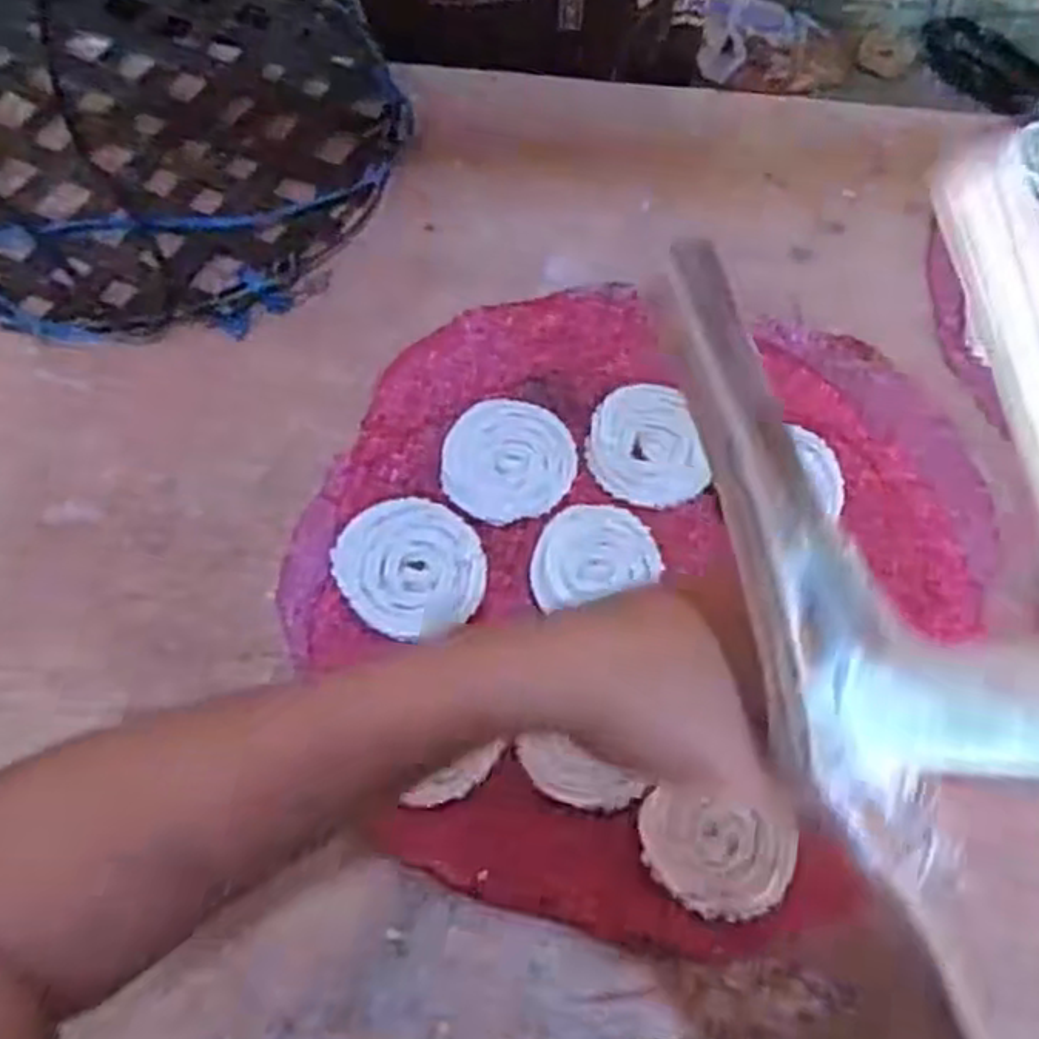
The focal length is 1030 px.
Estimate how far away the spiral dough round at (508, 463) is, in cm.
61.6
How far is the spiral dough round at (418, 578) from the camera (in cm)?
57.9
